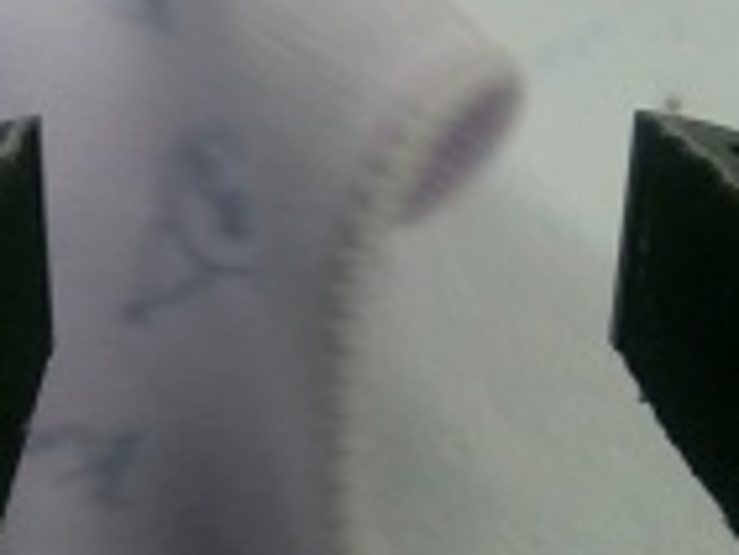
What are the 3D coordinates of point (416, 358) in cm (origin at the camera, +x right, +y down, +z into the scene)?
(0.5, 1.0, 14.6)

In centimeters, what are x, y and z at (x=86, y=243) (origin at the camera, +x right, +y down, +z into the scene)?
(-3.5, -0.4, 13.8)

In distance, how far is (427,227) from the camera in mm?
156

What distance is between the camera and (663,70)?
0.564 ft

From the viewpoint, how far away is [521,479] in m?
0.143

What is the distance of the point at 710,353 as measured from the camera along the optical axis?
8.9cm

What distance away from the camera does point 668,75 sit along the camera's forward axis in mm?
172

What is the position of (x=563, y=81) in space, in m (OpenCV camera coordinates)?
(0.028, -0.029, 0.169)

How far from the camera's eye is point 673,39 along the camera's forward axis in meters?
0.175

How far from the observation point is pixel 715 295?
8.8 cm

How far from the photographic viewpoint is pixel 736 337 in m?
0.085

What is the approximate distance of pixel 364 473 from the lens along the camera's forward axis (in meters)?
0.132
